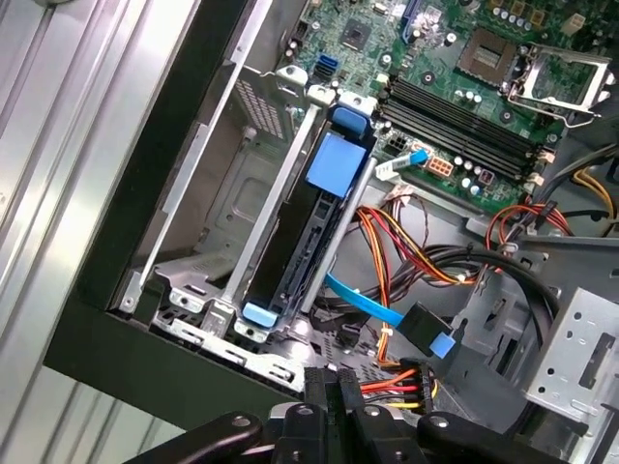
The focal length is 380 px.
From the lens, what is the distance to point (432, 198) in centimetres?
33.7

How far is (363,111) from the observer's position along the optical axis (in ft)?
0.60

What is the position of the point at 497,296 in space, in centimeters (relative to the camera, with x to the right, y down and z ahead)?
(14.2, 4.5, 28.8)

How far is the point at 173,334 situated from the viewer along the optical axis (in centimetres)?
17.8

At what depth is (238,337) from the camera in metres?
0.19

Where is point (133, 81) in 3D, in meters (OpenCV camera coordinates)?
(-0.158, -0.140, 0.342)

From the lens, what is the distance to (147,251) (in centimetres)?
17.9

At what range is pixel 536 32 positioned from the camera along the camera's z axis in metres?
0.32

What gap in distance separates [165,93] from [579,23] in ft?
1.14

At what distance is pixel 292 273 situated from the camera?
0.634 feet

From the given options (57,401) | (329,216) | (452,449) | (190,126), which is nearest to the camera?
(452,449)

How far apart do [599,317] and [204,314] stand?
0.19m

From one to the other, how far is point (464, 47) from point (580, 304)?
238mm

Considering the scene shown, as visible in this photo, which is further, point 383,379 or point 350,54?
point 350,54

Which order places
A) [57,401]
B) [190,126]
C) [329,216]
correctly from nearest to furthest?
[190,126]
[329,216]
[57,401]

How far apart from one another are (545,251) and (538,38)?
0.19 metres

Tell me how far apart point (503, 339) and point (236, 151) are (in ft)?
0.94

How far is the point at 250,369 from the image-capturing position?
0.586 ft

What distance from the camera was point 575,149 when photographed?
33.5 cm

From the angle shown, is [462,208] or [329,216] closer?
[329,216]

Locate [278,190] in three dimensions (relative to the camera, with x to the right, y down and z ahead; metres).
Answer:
(-0.016, -0.023, 0.190)

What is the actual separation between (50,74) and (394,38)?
0.31 m
